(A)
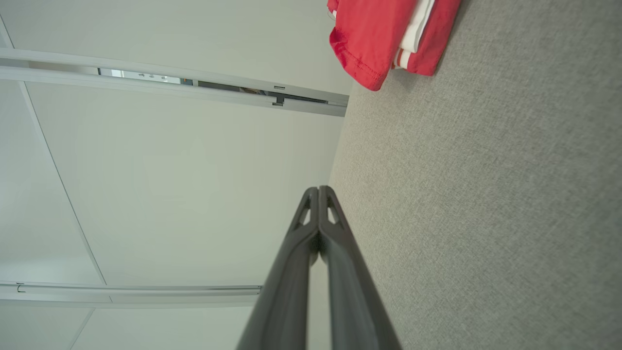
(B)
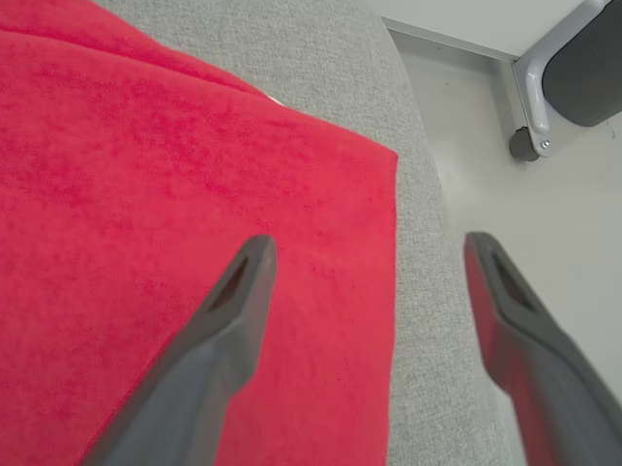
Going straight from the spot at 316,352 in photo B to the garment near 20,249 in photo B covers 9cm.
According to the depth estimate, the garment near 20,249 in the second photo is 14cm from the camera.
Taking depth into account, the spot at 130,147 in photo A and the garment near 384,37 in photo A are 91cm apart.
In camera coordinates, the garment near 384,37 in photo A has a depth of 22cm.
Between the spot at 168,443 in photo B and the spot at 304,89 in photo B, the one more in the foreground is the spot at 168,443 in photo B.
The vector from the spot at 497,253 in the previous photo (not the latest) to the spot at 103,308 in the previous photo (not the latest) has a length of 167cm.
